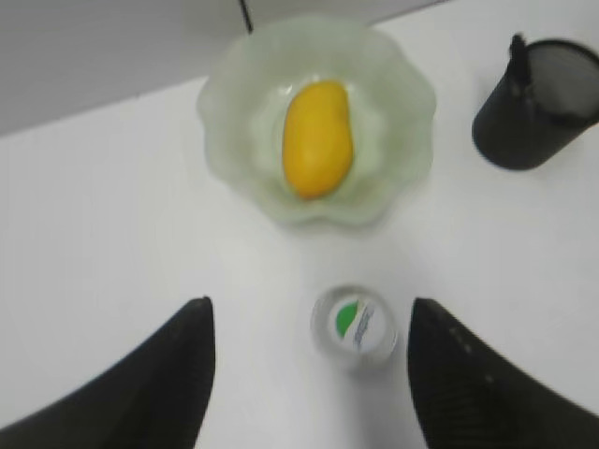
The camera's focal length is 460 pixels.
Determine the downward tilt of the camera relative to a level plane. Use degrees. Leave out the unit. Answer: 77
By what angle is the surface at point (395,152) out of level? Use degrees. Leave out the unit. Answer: 43
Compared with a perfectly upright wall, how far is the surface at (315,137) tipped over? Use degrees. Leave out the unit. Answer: 88
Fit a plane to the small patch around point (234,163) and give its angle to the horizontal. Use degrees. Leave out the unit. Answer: 43
